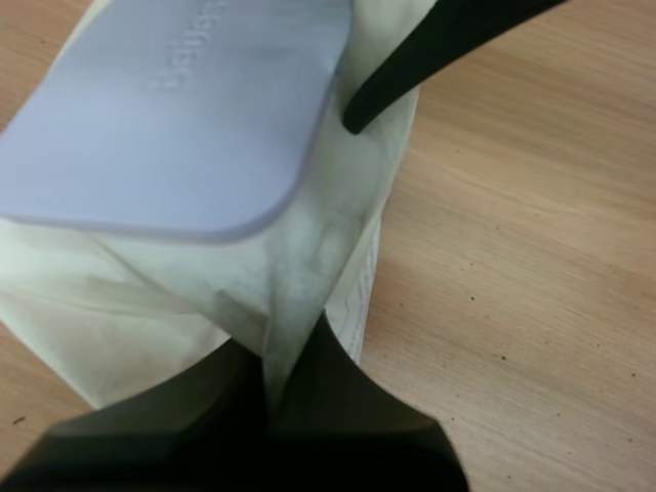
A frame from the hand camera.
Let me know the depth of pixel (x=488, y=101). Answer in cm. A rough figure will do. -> 21 cm
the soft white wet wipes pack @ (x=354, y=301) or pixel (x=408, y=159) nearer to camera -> The soft white wet wipes pack @ (x=354, y=301)
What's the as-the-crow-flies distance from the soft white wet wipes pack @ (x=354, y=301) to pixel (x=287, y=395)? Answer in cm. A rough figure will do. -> 9 cm
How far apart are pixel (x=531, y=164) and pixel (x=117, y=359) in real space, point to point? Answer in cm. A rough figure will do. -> 20 cm
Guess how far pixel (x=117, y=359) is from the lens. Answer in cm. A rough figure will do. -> 14 cm
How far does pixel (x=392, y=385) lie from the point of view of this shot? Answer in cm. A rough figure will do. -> 15 cm
